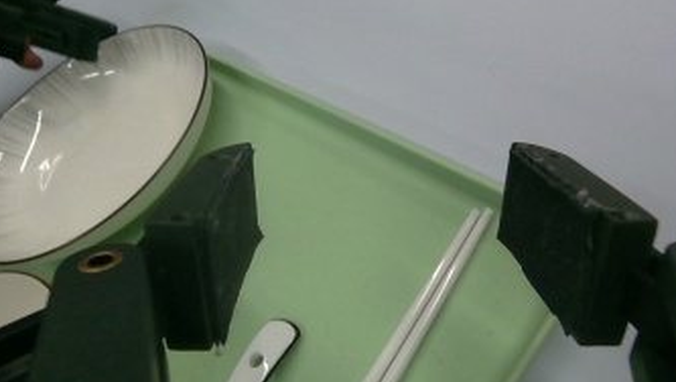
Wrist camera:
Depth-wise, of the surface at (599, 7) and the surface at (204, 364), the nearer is the surface at (204, 364).
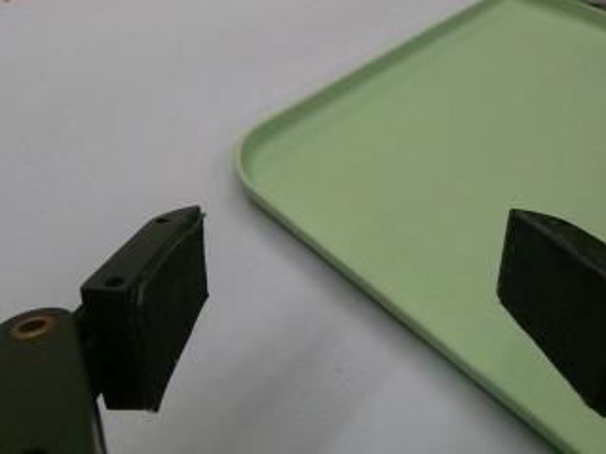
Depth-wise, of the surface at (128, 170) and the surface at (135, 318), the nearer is the surface at (135, 318).
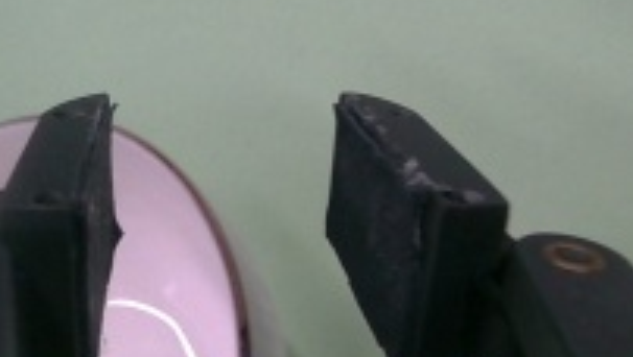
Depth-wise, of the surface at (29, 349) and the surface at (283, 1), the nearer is the surface at (29, 349).
